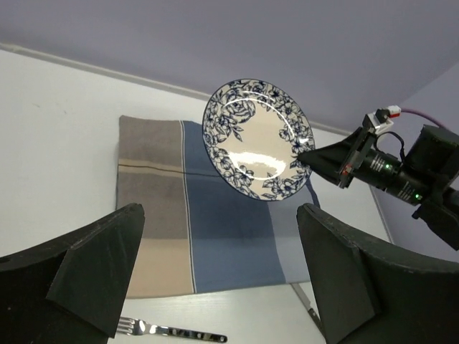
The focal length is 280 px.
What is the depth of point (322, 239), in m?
0.110
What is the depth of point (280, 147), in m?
0.485
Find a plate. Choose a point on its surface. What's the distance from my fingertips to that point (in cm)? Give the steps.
Where the fingertips would meet: pixel (220, 206), depth ~ 14.9 cm
Plate: pixel (257, 130), depth ~ 46.6 cm
Ahead = object depth - fingertip depth = 46.6 - 14.9 = 31.7 cm
Right of the fingertips ~ 4.8 cm
Down from the fingertips ~ -9.1 cm
Straight-line distance = sqrt(ahead**2 + right**2 + down**2) = sqrt(31.7**2 + 4.8**2 + (-9.1)**2) = 33.3 cm
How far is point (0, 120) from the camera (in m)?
0.526
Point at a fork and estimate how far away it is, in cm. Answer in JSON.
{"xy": [131, 326], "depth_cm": 46.0}
